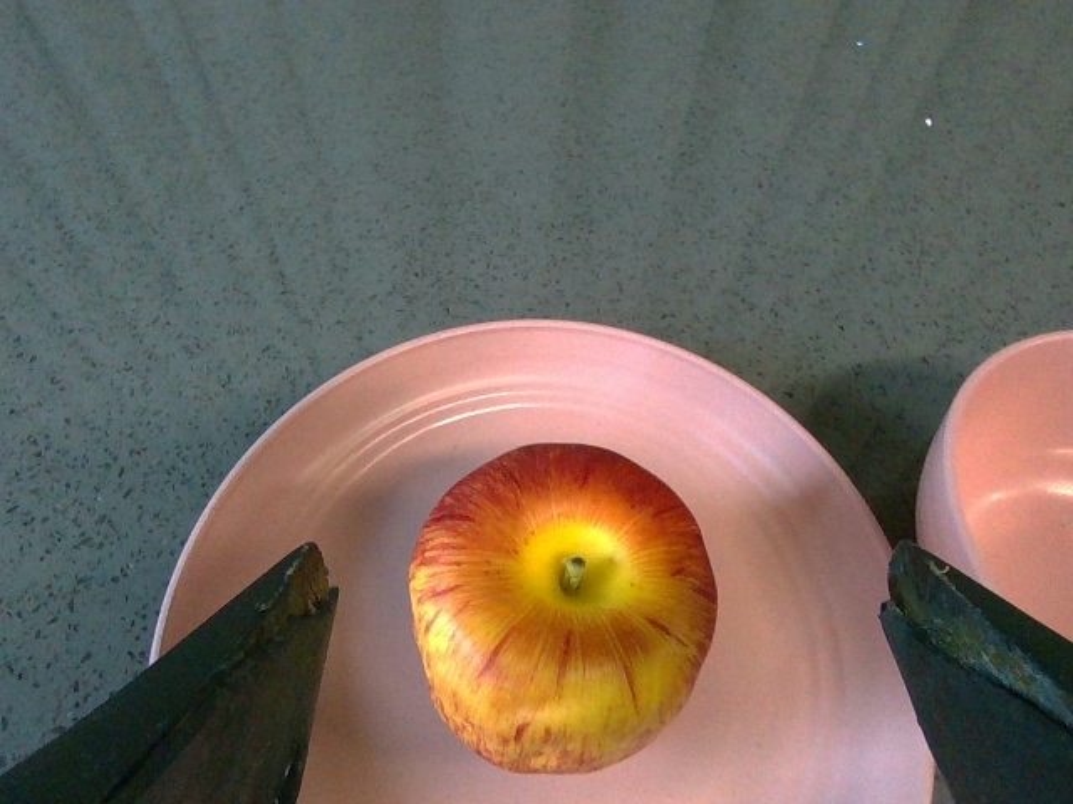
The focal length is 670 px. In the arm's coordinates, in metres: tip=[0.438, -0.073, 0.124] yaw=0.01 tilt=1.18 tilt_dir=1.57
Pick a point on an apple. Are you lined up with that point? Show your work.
Apple: at (564, 582)
Going straight down, the gripper lands at: (573, 628)
Offset right in the image ≈ -0.001 m
Offset up in the image ≈ 0.011 m
Image right, in the arm's axes = (cos(yaw), sin(yaw)) = (cos(0.01), sin(0.01)) = (1.000, 0.010)
Image up, in the arm's axes = (-sin(yaw), cos(yaw)) = (-0.010, 1.000)
Move = offset right × image right + offset up × image up = -0.001 × (1.000, 0.010) + 0.011 × (-0.010, 1.000) = (-0.001, 0.011) m
Target = tip + move = (0.438, -0.073) + (-0.001, 0.011) = (0.437, -0.062) m
Length of the move = √((-0.001)² + 0.011²) = 0.011 m
Lined up (within 0.02 m)? 0.011 < 0.02, so yes
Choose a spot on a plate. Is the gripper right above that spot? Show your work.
Plate: at (795, 716)
Going straight down, the gripper lands at: (573, 628)
Offset right in the image ≈ 0.066 m
Offset up in the image ≈ -0.001 m
Image right, in the arm's axes = (cos(yaw), sin(yaw)) = (cos(0.01), sin(0.01)) = (1.000, 0.010)
Image up, in the arm's axes = (-sin(yaw), cos(yaw)) = (-0.010, 1.000)
Move = offset right × image right + offset up × image up = 0.066 × (1.000, 0.010) + (-0.001) × (-0.010, 1.000) = (0.066, 0.000) m
Target = tip + move = (0.438, -0.073) + (0.066, 0.000) = (0.504, -0.073) m
Length of the move = √(0.066² + 0.000²) = 0.066 m
Lined up (within 0.02 m)? 0.066 ≥ 0.02, so no
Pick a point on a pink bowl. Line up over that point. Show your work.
Pink bowl: at (996, 481)
Going straight down, the gripper lands at: (573, 628)
Offset right in the image ≈ 0.149 m
Offset up in the image ≈ 0.073 m
Image right, in the arm's axes = (cos(yaw), sin(yaw)) = (cos(0.01), sin(0.01)) = (1.000, 0.010)
Image up, in the arm's axes = (-sin(yaw), cos(yaw)) = (-0.010, 1.000)
Move = offset right × image right + offset up × image up = 0.149 × (1.000, 0.010) + 0.073 × (-0.010, 1.000) = (0.148, 0.074) m
Target = tip + move = (0.438, -0.073) + (0.148, 0.074) = (0.586, 0.001) m
Length of the move = √(0.148² + 0.074²) = 0.165 m
Lined up already (within 0.02 m)? 0.165 ≥ 0.02, so no
